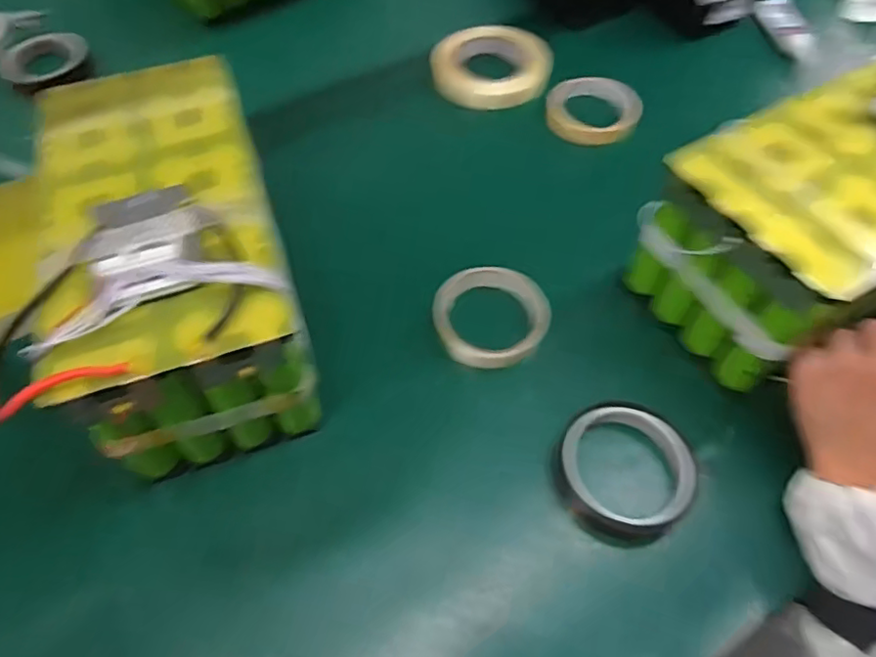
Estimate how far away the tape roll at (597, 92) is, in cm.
65.3
